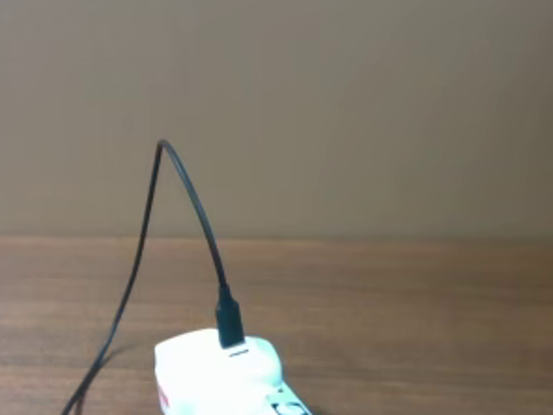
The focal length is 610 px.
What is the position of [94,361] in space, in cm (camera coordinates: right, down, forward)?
(-13.2, 11.3, 44.5)

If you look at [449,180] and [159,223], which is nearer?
[449,180]

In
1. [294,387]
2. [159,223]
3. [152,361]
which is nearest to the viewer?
[294,387]

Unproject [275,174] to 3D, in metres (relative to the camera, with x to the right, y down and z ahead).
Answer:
(0.000, -0.033, 0.630)

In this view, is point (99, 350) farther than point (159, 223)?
No

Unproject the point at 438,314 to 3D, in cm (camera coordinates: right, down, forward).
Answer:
(13.5, 8.9, 49.1)

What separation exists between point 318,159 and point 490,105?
0.18m

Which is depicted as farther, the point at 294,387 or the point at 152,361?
the point at 152,361

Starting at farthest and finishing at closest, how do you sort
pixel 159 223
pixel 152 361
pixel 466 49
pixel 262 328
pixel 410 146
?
pixel 159 223
pixel 410 146
pixel 466 49
pixel 262 328
pixel 152 361

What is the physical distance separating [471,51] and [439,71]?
3.4 cm

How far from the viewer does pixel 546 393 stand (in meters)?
0.39

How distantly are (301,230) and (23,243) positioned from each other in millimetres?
292

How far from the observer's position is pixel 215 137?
622mm

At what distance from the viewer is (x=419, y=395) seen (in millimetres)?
395

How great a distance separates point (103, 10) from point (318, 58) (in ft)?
0.67

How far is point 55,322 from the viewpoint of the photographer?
1.638ft

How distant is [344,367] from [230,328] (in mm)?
119

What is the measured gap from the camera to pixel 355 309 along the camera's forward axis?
0.50m

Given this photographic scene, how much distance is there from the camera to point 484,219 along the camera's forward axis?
627 millimetres

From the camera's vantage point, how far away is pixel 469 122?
59.4cm

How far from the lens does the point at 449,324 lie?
1.557 feet

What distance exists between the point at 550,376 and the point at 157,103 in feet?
1.42

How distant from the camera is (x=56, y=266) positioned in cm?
59.8
